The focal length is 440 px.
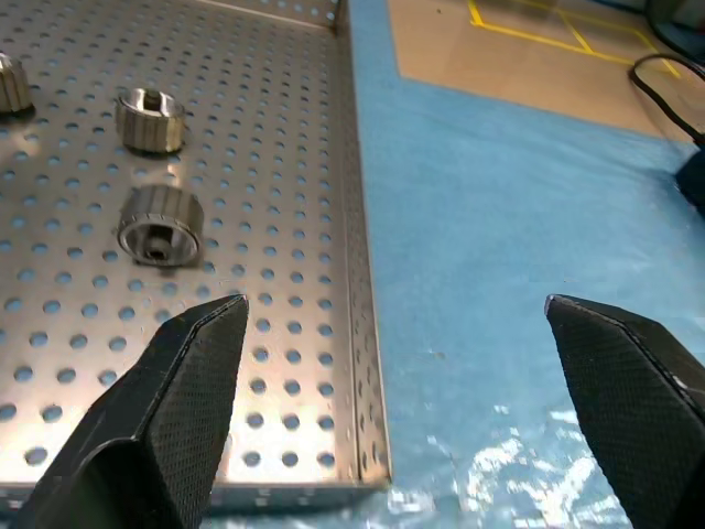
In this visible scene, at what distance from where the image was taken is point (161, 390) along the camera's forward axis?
63 millimetres

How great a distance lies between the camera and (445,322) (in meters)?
0.23

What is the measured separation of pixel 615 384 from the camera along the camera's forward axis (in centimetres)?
7.6

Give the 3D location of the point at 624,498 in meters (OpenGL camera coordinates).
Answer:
(0.047, -0.040, -0.073)

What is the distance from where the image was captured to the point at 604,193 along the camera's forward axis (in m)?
0.36

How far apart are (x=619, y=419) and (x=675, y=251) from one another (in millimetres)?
339

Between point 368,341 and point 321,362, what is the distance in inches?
1.10

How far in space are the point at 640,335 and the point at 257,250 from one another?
0.18 m

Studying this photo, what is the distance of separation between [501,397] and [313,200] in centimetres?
14.7

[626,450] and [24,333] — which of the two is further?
[24,333]

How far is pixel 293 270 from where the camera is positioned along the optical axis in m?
0.22

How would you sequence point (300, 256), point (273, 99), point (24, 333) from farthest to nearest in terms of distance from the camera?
point (273, 99)
point (300, 256)
point (24, 333)

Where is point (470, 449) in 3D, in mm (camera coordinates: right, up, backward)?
(56, -82, -192)

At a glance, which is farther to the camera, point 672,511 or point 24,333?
point 24,333

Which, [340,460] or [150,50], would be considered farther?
[150,50]

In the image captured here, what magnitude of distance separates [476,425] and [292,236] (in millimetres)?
132

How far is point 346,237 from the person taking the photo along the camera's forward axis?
0.789ft

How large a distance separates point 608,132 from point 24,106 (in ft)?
1.59

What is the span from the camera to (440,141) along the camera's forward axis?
0.34 meters

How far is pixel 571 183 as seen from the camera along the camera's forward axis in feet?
1.17

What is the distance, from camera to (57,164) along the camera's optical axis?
230 mm

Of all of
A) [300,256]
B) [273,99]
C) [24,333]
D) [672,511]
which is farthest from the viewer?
[273,99]

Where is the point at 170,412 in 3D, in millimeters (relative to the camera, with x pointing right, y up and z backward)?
(-26, -21, -63)
